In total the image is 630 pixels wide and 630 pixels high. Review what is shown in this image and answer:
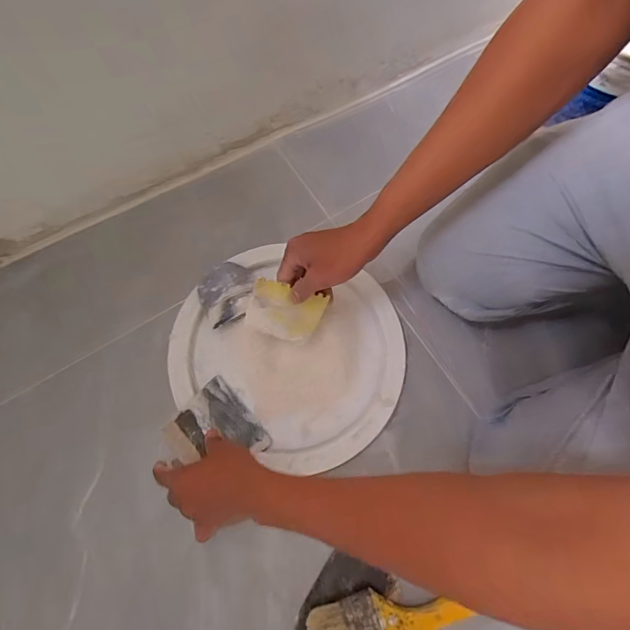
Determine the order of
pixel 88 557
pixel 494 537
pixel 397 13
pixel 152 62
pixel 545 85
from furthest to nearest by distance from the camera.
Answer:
pixel 397 13 → pixel 152 62 → pixel 88 557 → pixel 545 85 → pixel 494 537

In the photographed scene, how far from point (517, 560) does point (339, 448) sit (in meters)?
0.288

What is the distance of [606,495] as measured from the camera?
19.6 centimetres

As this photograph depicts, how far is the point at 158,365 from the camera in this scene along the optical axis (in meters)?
0.537

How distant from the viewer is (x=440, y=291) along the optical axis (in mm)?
480

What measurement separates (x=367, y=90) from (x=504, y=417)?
21.32 inches

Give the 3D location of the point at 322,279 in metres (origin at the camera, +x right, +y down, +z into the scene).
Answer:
(0.008, -0.037, 0.415)

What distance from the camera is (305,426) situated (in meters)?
0.496

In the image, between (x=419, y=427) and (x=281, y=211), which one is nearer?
(x=419, y=427)

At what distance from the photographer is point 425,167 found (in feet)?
1.203

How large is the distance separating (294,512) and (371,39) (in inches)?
26.28

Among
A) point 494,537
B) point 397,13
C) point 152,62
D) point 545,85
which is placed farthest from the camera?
point 397,13

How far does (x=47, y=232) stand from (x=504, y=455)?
64.8 cm

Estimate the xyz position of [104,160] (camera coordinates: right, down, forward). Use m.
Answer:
(-0.292, -0.213, 0.550)

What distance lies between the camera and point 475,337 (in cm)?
53.3

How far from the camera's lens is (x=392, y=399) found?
50.1 centimetres

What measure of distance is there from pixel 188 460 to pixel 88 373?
0.618 ft

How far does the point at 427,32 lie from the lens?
0.641m

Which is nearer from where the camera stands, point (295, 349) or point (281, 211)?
point (295, 349)

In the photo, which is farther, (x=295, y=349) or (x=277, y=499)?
(x=295, y=349)

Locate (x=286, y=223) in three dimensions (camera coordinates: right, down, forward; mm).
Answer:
(-43, -140, 607)

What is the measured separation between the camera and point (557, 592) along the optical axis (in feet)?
0.632

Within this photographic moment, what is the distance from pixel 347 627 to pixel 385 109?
71.9 centimetres
